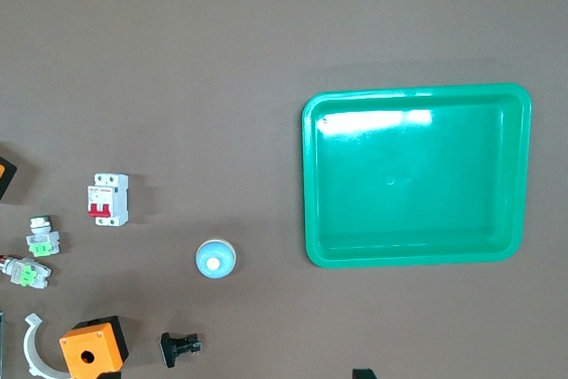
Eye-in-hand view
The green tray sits 23.9in from the camera.
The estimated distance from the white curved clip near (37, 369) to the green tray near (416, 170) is 28.1in.
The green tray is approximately 13.3in in width.
